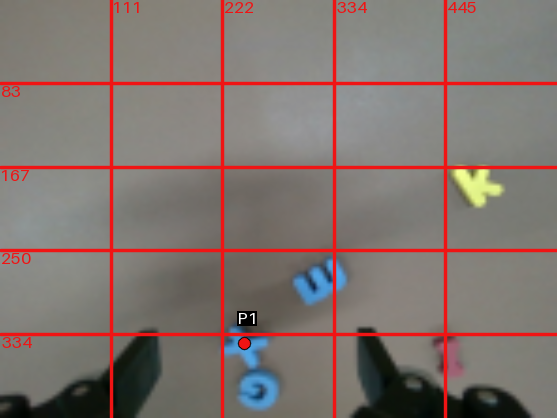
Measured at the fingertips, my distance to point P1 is 11 centimetres.
